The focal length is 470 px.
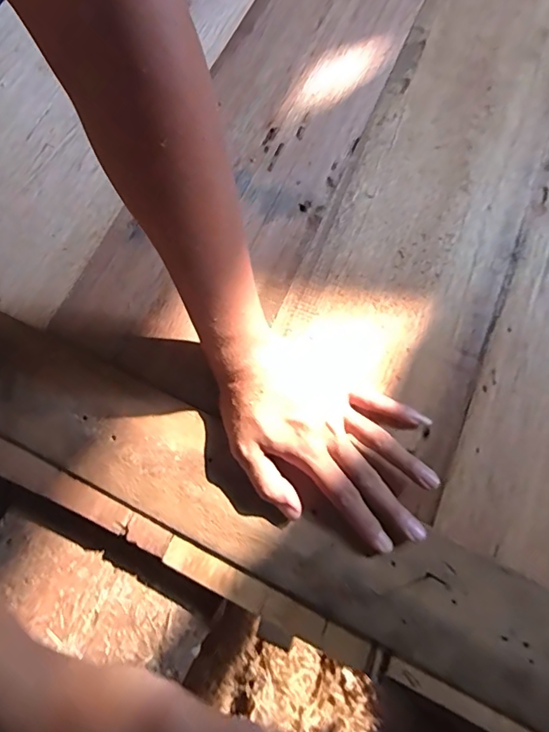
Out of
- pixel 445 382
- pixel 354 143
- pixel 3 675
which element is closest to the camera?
pixel 3 675

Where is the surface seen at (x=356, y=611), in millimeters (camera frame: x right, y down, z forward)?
(58, 184, 393)

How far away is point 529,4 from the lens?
0.550 metres

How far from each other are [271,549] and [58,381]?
0.744ft

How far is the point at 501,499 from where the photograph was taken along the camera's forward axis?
0.433 metres

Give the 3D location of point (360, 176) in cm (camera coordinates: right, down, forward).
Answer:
(8.8, -20.2, 48.4)

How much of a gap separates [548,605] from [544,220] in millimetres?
345

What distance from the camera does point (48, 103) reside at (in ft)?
1.524

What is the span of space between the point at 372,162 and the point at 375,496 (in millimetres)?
333

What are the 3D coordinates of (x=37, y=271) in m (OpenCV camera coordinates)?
(-0.236, -0.094, 0.426)

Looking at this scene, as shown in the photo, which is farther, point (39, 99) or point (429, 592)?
point (39, 99)

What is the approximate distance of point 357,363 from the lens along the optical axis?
0.431m

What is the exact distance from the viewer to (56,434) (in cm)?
38.8

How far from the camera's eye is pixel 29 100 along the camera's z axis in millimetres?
461

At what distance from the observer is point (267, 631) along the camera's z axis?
0.391 metres

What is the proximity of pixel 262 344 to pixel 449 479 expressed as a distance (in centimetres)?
20.0

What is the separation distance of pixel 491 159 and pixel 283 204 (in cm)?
22.9

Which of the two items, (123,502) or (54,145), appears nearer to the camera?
(123,502)

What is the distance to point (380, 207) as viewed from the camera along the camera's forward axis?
1.579 ft

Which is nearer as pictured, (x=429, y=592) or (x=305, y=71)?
(x=429, y=592)

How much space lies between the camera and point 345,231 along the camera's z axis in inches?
18.54

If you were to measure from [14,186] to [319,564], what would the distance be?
459mm

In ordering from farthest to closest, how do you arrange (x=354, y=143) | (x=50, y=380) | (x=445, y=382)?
(x=354, y=143) > (x=445, y=382) > (x=50, y=380)
